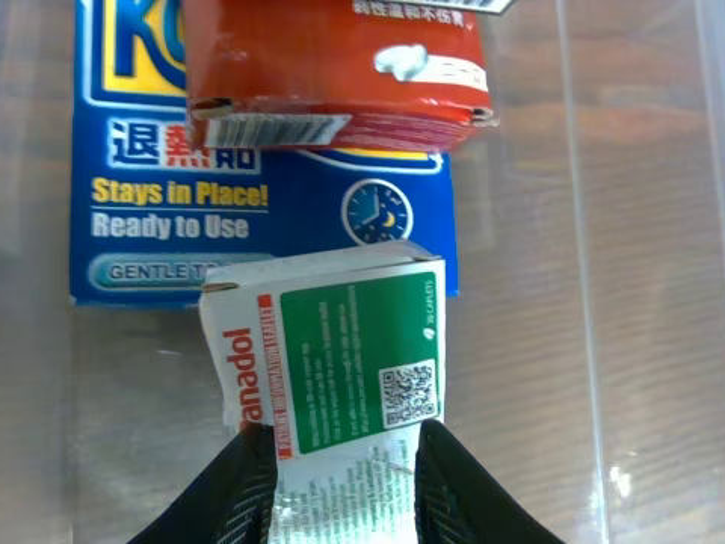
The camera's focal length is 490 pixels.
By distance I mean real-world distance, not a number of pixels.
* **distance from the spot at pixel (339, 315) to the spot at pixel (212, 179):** 2.1 inches
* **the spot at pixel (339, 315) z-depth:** 3.8 inches
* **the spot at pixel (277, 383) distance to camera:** 3.6 inches
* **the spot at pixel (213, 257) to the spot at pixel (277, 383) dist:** 1.7 inches
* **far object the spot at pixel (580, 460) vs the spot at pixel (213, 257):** The spot at pixel (580, 460)
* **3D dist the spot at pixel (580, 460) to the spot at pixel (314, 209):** 5.5 inches
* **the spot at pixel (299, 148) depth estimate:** 4.9 inches
